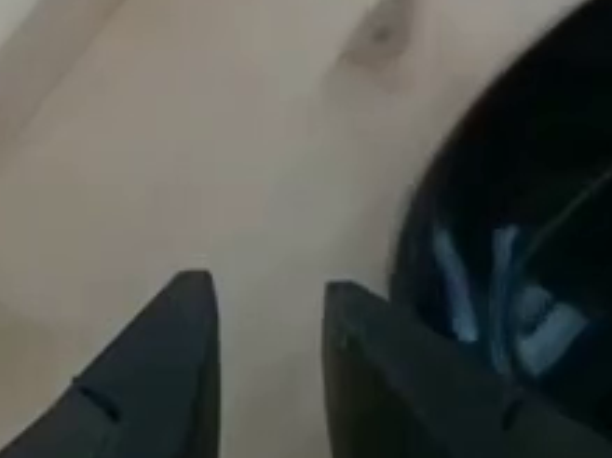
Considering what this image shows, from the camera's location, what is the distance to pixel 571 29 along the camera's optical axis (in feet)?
0.41

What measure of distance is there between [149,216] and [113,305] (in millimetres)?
14

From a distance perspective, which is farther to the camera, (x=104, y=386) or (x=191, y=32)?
(x=191, y=32)

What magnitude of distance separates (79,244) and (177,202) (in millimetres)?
16

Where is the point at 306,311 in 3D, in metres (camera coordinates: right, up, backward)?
(0.000, -0.012, -0.133)

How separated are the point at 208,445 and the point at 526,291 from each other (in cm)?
5.1

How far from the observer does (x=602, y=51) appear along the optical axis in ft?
0.41

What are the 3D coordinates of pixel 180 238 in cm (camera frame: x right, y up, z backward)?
(-1.9, -0.1, -13.2)

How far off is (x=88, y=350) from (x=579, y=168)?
0.07 m

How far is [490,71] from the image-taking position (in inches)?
5.65

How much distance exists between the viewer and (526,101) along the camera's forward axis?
12.2cm

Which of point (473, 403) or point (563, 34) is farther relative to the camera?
point (563, 34)

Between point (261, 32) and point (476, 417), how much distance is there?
82mm

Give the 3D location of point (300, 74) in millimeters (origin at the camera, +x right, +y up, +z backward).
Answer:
(-1, 24, -139)

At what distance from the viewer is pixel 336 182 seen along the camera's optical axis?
13.7cm

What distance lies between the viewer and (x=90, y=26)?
0.448ft

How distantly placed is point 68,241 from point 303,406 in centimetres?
4.1

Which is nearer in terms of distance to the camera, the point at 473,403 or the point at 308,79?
the point at 473,403

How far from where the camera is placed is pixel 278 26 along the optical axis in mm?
140

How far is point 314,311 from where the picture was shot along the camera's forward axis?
133 millimetres

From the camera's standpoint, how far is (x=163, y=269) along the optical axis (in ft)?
0.43
